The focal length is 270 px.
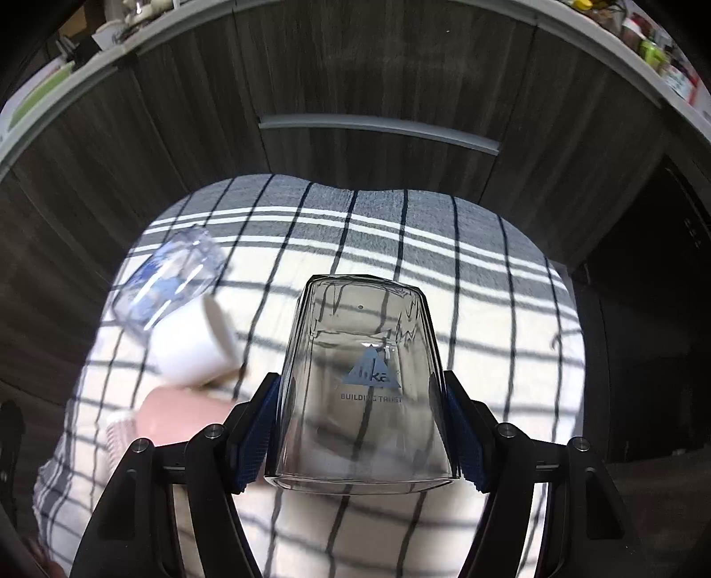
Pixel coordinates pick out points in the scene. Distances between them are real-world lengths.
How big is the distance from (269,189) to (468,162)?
47.7cm

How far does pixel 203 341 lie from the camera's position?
17.1cm

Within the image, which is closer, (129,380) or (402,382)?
(402,382)

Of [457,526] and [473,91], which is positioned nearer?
[457,526]

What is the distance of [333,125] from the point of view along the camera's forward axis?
538mm

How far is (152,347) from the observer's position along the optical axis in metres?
0.169

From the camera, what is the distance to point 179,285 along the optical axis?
20.2 cm

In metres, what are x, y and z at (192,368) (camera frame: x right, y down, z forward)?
(-0.123, 0.046, 0.171)

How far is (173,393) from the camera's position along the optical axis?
15.6 cm

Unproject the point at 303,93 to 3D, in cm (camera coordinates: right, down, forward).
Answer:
(-12.4, -47.6, 46.9)

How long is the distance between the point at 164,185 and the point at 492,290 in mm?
976

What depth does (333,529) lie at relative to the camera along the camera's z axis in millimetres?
162

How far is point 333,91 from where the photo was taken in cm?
45.8

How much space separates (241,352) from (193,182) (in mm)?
855

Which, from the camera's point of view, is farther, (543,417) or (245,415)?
(543,417)

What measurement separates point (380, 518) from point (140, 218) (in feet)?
3.099

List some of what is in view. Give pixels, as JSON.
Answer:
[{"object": "clear glass", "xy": [362, 378]}]

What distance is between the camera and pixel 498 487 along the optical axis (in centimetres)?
4.9
